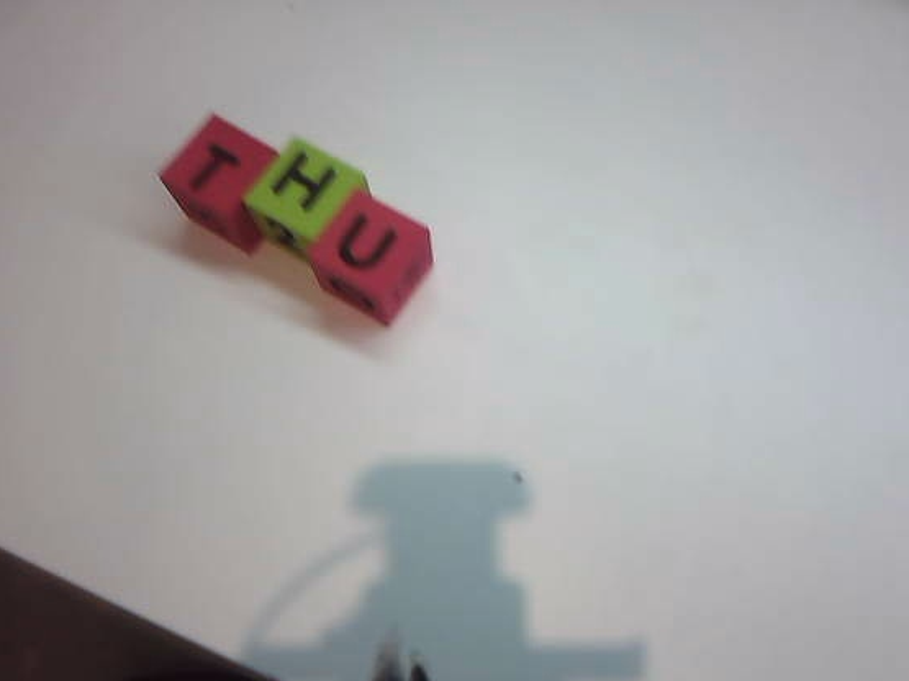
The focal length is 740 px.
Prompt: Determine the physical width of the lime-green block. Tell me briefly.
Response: Maybe 6.2 cm.

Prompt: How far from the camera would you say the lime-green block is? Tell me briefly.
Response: Estimated at 42.4 cm.

